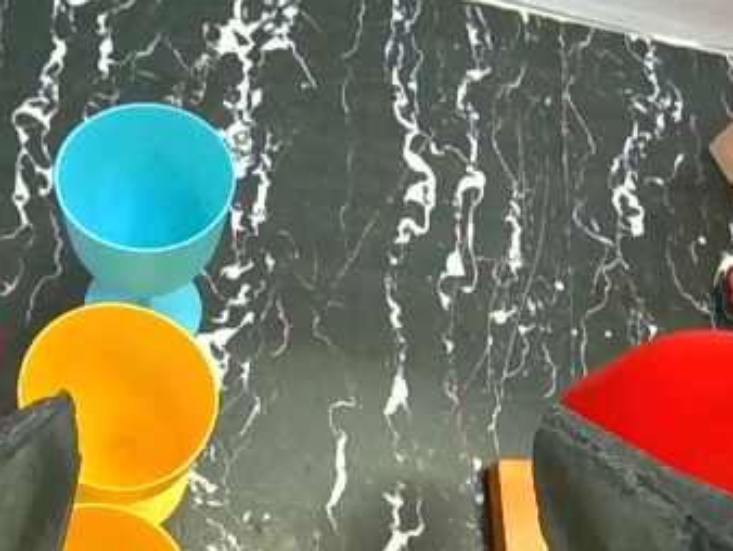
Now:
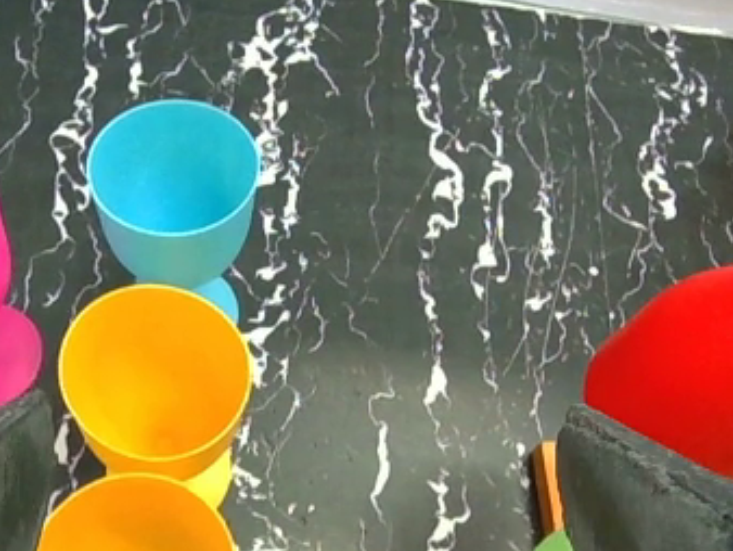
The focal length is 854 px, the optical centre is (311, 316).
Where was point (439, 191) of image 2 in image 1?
[410, 195]
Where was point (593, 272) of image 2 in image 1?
[558, 287]
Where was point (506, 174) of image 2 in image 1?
[479, 181]
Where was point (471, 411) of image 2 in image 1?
[430, 423]
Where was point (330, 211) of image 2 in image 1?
[300, 210]
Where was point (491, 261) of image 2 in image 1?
[458, 270]
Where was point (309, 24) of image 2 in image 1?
[288, 10]
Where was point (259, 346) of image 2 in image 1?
[221, 347]
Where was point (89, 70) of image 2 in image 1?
[57, 44]
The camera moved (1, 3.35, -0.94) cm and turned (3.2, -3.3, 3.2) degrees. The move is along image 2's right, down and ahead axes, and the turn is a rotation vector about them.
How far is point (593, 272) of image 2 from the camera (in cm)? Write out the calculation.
Match in image 1: (558, 287)
Lens distortion: small
With the camera's turn undone = (558, 287) rotated by (-3.2, 3.3, -3.2) degrees = (611, 319)
Disparity in y = 319 - 272 = 47 px
Pixels from centre = 319 - 316 = 3 px
Depth = (focal length · move down - pixels from centre · move ahead) / disparity = (854 · 3.35 - 3 · (-0.94)) / 47 = (2860.9 - (-2.82)) / 47 = 2863.72 / 47 = 60.9 cm
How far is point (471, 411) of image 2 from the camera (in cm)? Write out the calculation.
Match in image 1: (430, 423)
Lens distortion: small
With the camera's turn undone = (430, 423) rotated by (-3.2, 3.3, -3.2) degrees = (489, 465)
Disparity in y = 465 - 411 = 54 px
Pixels from centre = 465 - 316 = 149 px
Depth = (focal length · move down - pixels from centre · move ahead) / disparity = (854 · 3.35 - 149 · (-0.94)) / 54 = (2860.9 - (-140.06)) / 54 = 3000.96 / 54 = 55.6 cm
